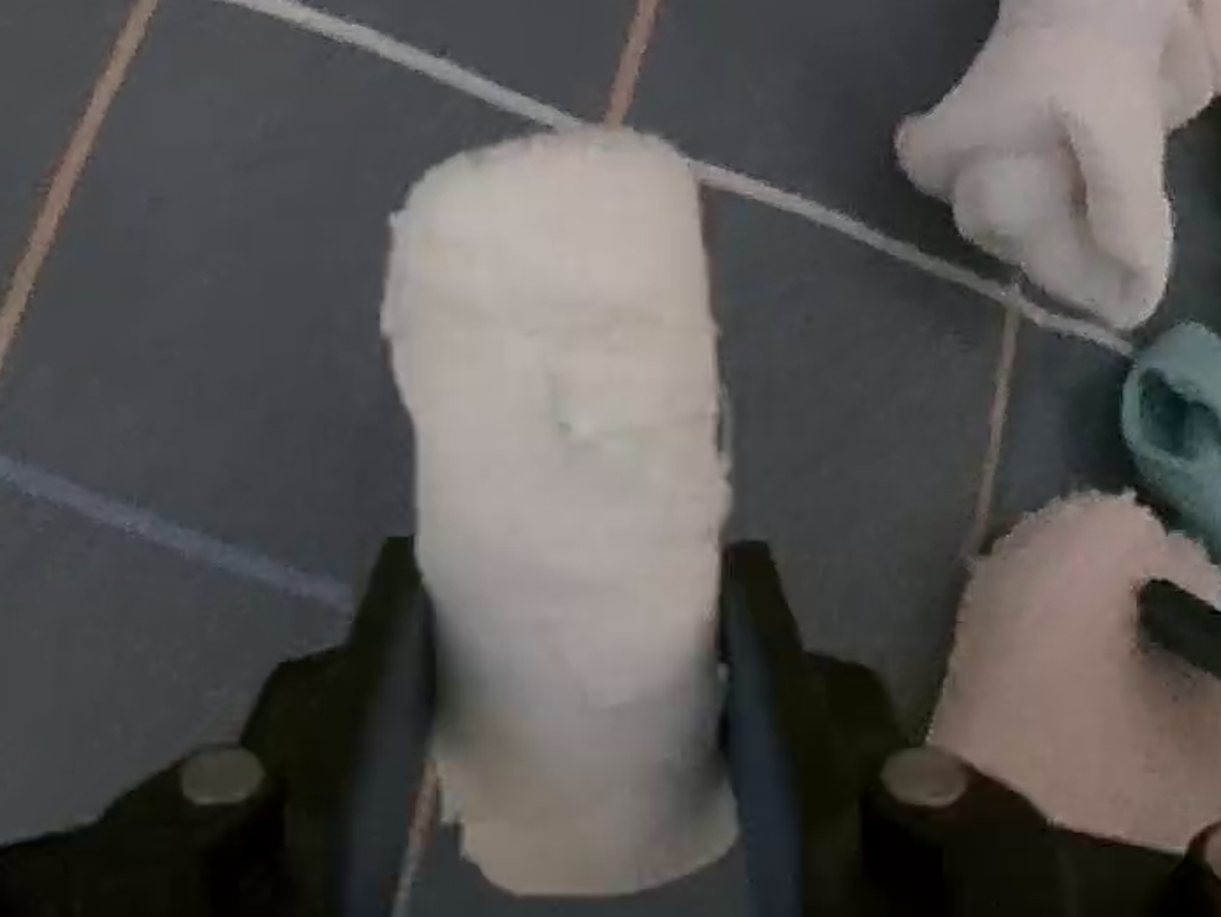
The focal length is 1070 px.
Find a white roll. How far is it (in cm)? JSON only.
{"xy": [551, 296], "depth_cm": 10.5}
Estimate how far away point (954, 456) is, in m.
0.198
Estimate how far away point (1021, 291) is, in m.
0.211
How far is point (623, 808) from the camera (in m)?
0.103
